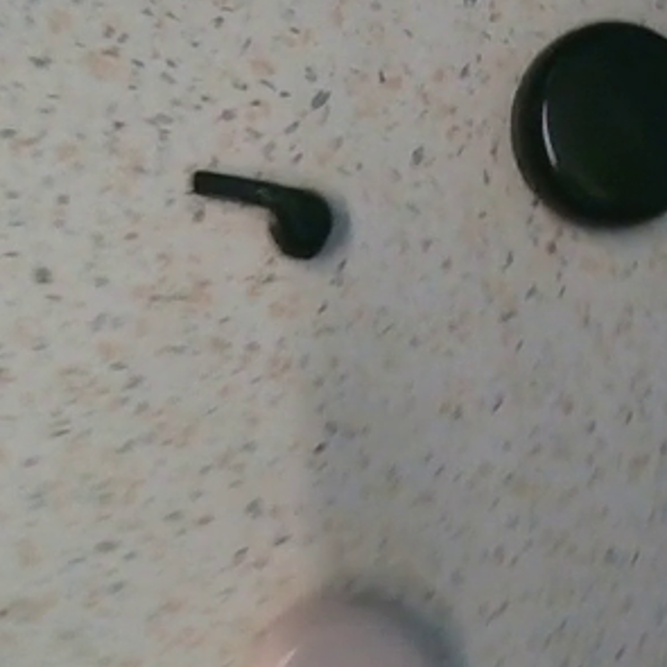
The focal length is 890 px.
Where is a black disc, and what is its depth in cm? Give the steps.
Position in the image: (613, 109)
Edge pixels: (610, 23), (610, 224)
Apparent size = 224 − 23 = 201 px
Real size ≈ 4.6 cm
Distance from the camera = focal length × real size / apparent size = 890 × 4.6 / 201 = 20.4 cm
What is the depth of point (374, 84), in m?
0.209
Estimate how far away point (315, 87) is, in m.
0.206
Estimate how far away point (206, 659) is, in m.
0.212
